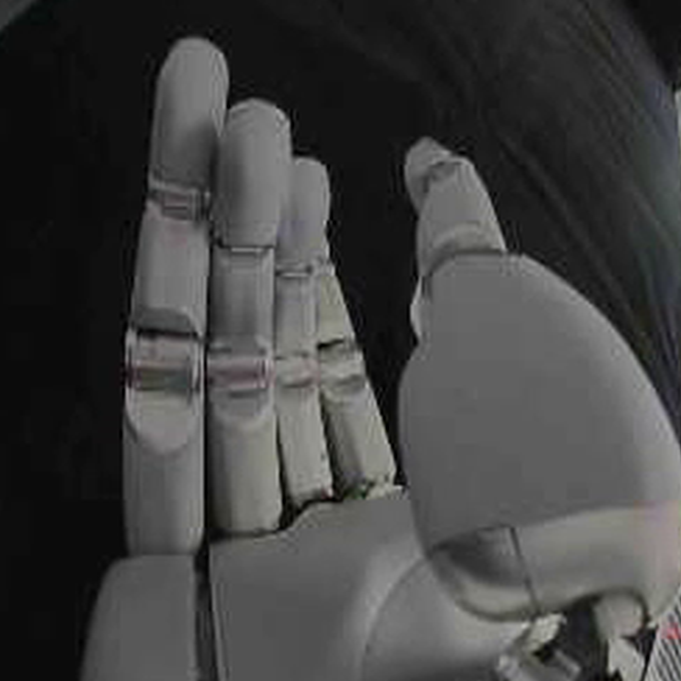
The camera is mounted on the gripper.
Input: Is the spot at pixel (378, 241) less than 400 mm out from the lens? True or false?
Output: false
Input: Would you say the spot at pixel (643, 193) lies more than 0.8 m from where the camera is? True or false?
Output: true
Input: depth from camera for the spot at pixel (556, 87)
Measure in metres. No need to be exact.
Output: 0.93 m
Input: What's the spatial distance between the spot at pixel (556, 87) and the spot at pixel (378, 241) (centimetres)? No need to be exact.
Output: 83 cm
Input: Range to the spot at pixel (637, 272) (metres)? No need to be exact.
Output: 1.03 m
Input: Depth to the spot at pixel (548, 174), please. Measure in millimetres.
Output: 863 mm
